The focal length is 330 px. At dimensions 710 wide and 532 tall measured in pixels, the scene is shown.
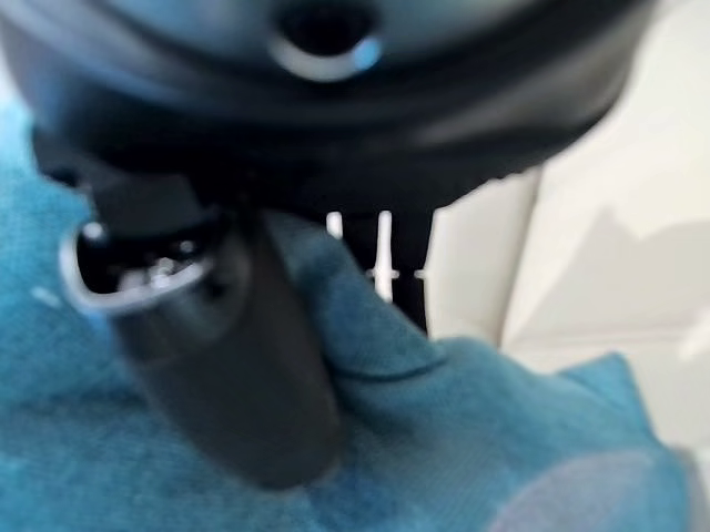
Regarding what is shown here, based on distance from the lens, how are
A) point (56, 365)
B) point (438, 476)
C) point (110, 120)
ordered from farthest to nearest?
point (438, 476) > point (56, 365) > point (110, 120)

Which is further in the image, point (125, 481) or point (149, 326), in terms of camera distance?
point (125, 481)

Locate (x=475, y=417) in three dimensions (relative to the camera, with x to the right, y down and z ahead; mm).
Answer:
(36, 42, 99)

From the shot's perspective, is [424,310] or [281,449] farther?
[424,310]

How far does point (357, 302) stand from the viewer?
8.3cm

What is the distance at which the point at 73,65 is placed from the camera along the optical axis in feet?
0.158

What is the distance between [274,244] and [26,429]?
72 millimetres

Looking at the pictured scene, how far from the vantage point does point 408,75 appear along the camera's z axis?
0.170ft

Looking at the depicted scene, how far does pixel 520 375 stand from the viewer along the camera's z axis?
11.4cm

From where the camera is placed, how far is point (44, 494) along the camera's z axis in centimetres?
7.7

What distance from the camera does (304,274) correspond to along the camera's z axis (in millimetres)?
80

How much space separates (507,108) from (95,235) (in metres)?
0.076

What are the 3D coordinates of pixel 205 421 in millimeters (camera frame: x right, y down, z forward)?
(-31, 31, 71)

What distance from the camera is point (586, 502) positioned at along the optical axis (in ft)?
0.332

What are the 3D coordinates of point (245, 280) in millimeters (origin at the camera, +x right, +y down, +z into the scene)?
(-20, 1, 63)

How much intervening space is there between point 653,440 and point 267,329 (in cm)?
14.9

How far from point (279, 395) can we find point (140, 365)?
0.090 ft

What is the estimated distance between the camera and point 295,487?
8.2 cm

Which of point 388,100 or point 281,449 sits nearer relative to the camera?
point 388,100

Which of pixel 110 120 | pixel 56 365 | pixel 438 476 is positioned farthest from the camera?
pixel 438 476

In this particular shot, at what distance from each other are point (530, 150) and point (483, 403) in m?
0.073

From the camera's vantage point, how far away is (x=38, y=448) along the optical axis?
7.6cm
